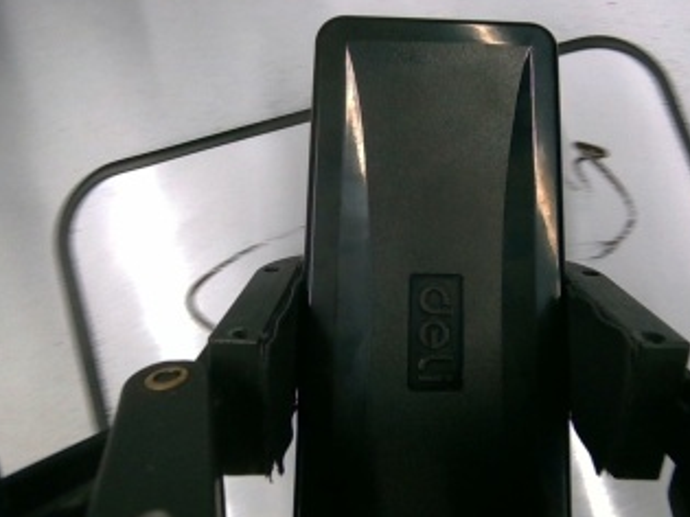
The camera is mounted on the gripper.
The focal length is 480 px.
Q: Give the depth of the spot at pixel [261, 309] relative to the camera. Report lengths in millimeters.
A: ~72mm
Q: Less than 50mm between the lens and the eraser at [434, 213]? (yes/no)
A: no
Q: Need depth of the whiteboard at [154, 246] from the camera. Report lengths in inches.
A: ~4.7in
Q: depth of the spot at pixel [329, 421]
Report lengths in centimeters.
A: ~7.7cm
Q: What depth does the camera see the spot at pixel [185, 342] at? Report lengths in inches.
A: ~4.6in
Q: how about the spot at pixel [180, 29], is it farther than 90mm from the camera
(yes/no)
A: yes
